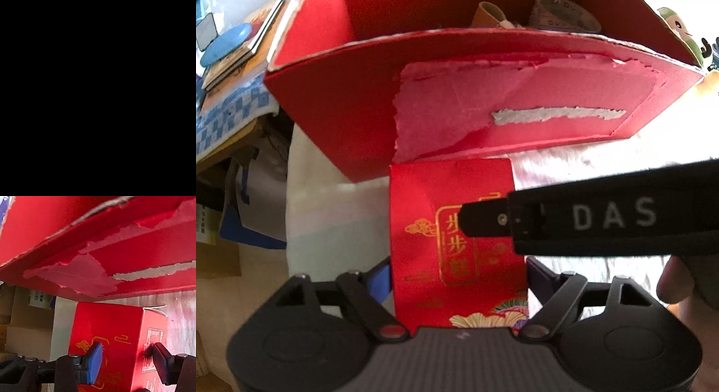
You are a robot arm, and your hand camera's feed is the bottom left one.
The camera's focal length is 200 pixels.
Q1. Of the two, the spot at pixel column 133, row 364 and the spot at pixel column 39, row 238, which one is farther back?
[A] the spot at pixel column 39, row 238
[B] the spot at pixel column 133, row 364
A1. [A]

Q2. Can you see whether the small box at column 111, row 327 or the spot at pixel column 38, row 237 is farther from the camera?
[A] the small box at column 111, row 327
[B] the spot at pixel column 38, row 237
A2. [B]

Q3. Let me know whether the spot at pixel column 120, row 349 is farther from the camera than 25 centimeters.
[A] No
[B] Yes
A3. [A]

